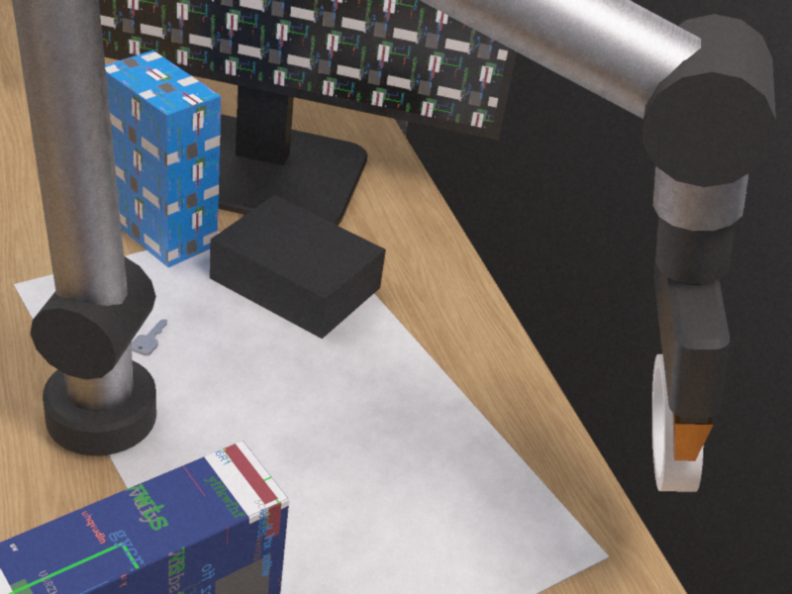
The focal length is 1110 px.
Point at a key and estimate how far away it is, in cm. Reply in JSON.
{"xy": [148, 341], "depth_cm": 97.9}
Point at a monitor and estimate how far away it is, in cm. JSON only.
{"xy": [319, 65], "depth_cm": 111.4}
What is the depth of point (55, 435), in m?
0.870
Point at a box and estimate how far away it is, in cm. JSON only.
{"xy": [164, 155], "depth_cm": 98.7}
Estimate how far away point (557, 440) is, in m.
0.955
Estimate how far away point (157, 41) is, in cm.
113.3
